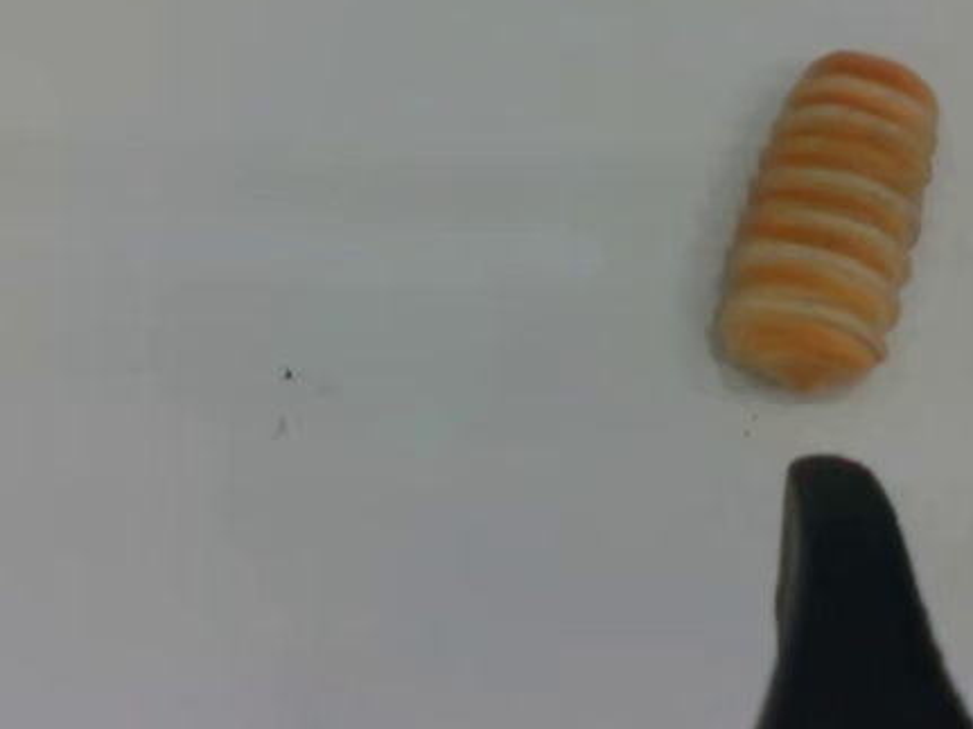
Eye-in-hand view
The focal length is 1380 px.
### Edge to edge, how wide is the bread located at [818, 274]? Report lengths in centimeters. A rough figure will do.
Roughly 6 centimeters.

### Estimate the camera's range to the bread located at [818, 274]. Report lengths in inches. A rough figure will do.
The bread located at [818, 274] sits about 19 inches away.

